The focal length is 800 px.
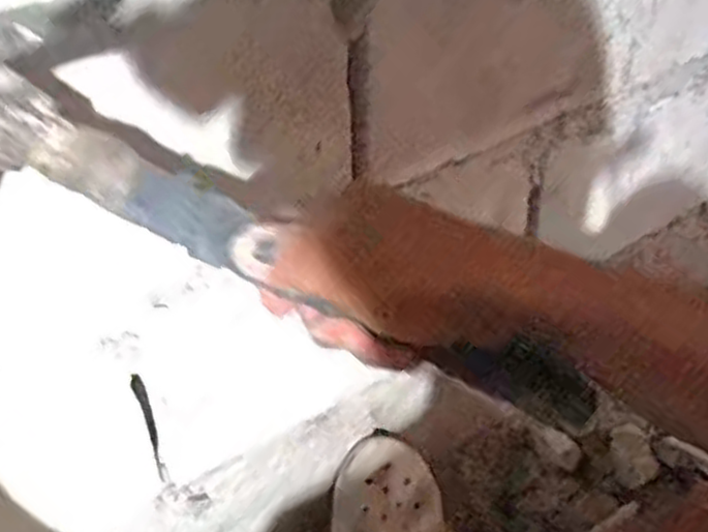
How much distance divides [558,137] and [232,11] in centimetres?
37.8

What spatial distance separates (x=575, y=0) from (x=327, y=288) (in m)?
0.458

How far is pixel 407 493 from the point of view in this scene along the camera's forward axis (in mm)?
800

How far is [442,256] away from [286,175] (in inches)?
10.27

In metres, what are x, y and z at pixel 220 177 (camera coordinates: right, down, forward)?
(-0.092, -0.061, 0.549)

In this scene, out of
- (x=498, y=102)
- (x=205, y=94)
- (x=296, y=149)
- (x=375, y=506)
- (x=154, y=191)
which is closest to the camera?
(x=154, y=191)

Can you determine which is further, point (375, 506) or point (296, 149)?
point (375, 506)

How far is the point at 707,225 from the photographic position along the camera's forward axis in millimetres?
1028

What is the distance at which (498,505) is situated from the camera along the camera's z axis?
87.5cm

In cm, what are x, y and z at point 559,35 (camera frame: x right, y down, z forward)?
(17.2, -19.2, 67.7)

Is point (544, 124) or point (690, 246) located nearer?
point (544, 124)

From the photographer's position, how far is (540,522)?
2.834 feet

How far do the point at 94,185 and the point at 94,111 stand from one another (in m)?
0.177

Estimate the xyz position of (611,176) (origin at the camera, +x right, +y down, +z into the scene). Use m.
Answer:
(0.275, -0.096, 0.873)

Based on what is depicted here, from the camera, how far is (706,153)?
0.962 meters

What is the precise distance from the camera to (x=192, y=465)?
27.40 inches

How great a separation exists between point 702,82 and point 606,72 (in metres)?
0.166

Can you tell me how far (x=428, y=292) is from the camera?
33.3cm

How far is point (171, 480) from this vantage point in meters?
0.691

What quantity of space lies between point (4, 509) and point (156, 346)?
0.522 feet

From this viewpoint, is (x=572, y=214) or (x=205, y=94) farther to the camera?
(x=572, y=214)

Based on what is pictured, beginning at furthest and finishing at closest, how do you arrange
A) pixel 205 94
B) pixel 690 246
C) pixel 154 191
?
pixel 690 246 → pixel 205 94 → pixel 154 191

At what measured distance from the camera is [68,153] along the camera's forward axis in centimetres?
31.0
